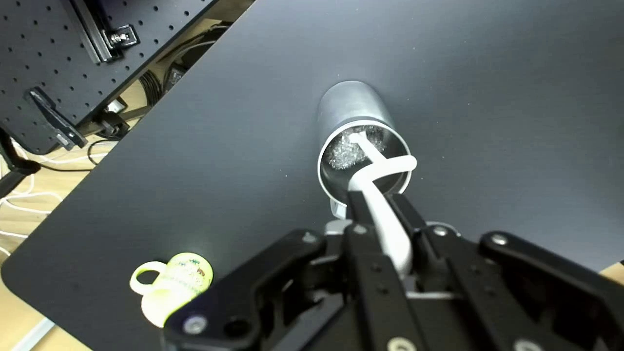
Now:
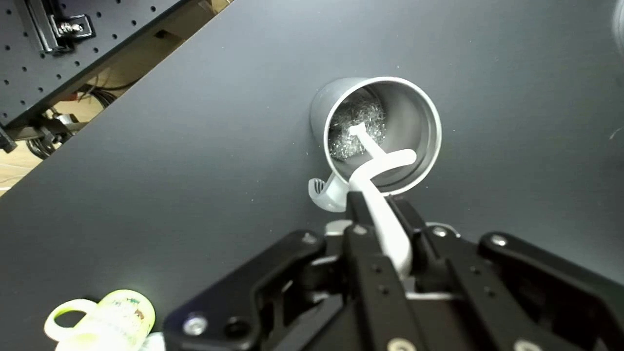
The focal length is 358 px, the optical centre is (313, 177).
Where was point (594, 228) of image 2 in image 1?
[603, 186]
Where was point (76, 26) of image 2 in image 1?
[123, 36]
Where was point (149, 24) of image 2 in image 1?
[184, 27]
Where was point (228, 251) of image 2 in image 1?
[268, 219]
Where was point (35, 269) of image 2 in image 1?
[114, 239]
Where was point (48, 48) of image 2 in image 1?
[104, 59]
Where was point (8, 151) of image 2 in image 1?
[81, 146]
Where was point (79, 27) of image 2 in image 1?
[126, 36]
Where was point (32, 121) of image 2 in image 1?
[95, 116]
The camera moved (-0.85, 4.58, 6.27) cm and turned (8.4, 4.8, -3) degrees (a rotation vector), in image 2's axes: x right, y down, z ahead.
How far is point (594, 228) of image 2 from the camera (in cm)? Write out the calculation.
Same point in image 1: (603, 186)
Lens distortion: small
With the camera's turn undone = (603, 186) rotated by (-8.4, -4.8, 3) degrees = (559, 251)
Shift in x = 559 - 594 = -35 px
Pixels from centre = 559 - 313 = 246 px
Depth = (focal length × move right - pixels from centre × move ahead) / shift = (358 × (-0.85) - 246 × 6.27) / (-35) = (-304.3 - 1542.42) / (-35) = -1846.72 / (-35) = 52.8 cm
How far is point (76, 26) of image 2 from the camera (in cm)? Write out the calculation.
Same point in image 1: (123, 36)
Lens distortion: small
With the camera's turn undone = (123, 36) rotated by (-8.4, -4.8, 3) degrees = (100, 78)
Shift in y = 78 - 26 = 52 px
Pixels from centre = 78 - 177 = -99 px
Depth = (focal length × move down - pixels from centre × move ahead) / shift = (358 × 4.58 - (-99) × 6.27) / 52 = (1639.64 - (-620.73)) / 52 = 2260.37 / 52 = 43.5 cm
